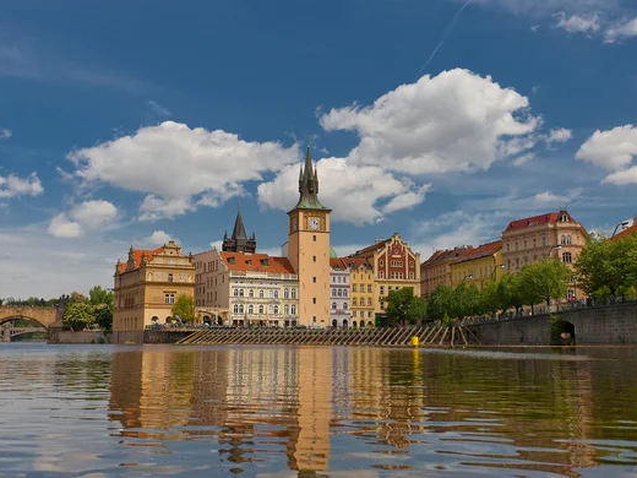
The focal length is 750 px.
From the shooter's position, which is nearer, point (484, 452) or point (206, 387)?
point (484, 452)

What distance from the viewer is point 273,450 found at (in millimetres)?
8847

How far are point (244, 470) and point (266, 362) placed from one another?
100.0 ft

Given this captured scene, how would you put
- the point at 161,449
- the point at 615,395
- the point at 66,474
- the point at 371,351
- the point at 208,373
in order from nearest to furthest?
the point at 66,474
the point at 161,449
the point at 615,395
the point at 208,373
the point at 371,351

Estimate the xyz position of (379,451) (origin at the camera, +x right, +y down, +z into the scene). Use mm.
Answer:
(714, 2505, 8789)

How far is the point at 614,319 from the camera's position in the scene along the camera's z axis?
215 ft

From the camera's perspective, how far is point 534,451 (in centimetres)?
866

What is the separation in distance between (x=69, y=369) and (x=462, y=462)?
2521 cm

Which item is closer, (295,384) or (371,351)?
(295,384)

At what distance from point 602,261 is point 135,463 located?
7158 centimetres

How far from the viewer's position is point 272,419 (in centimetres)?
1195

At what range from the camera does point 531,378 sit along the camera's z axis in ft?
73.2

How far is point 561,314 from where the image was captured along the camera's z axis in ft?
256

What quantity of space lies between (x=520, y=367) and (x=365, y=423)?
1977cm

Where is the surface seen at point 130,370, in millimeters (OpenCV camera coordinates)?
(-7357, 5153, 29085)

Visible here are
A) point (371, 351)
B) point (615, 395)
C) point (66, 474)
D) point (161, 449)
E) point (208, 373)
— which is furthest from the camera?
point (371, 351)

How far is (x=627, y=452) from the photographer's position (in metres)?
8.53

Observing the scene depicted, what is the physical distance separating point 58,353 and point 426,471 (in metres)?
59.4

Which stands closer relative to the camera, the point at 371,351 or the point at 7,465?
the point at 7,465

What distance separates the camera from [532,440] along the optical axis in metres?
9.53

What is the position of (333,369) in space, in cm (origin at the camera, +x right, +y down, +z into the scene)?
(61, 518, 2962)

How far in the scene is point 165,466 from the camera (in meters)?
7.87

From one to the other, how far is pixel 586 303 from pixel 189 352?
4034 centimetres
